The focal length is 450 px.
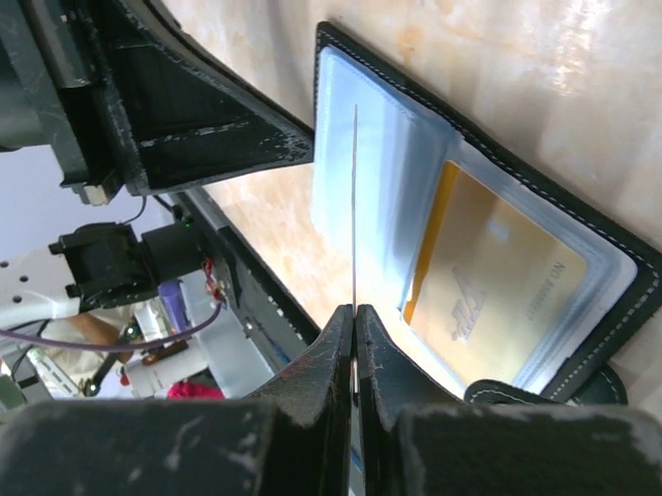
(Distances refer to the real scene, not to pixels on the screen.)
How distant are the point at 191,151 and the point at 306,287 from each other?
5.62 inches

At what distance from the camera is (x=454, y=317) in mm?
174

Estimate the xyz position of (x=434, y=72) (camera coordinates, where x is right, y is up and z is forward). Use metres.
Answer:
(0.034, 0.058, 0.145)

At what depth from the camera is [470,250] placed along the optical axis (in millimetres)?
152

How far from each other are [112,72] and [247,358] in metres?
0.474

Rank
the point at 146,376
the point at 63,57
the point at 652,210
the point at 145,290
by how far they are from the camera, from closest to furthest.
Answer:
the point at 652,210 < the point at 63,57 < the point at 145,290 < the point at 146,376

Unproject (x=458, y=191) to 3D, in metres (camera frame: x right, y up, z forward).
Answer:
(0.043, 0.019, 0.146)

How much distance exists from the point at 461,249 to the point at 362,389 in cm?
8.7

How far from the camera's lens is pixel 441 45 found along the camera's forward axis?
13.8cm

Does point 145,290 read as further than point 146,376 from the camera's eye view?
No

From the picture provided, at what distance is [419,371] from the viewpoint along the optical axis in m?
0.089

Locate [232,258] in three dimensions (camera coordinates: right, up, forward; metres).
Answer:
(-0.101, -0.011, 0.474)

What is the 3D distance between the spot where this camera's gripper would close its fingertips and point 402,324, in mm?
77

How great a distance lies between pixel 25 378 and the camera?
0.840 meters

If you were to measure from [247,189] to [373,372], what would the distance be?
29.2 centimetres

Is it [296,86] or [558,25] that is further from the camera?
[296,86]

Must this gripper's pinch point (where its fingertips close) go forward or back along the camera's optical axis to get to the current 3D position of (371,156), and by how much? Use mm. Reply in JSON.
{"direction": "forward", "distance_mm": 29}

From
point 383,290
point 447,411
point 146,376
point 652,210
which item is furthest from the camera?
point 146,376

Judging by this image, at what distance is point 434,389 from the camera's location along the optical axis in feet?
0.259

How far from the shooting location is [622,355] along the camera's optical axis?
11.9cm

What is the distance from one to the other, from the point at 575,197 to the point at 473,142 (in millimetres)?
35

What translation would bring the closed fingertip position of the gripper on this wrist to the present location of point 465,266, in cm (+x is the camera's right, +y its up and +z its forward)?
(4.0, 1.5, 0.8)

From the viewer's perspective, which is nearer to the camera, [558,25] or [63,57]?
[558,25]

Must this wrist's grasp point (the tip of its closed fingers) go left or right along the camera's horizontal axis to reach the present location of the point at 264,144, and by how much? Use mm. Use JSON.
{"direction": "left", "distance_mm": 40}

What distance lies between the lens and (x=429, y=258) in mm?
172

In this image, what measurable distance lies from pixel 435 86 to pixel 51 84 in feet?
0.459

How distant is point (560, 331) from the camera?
130 millimetres
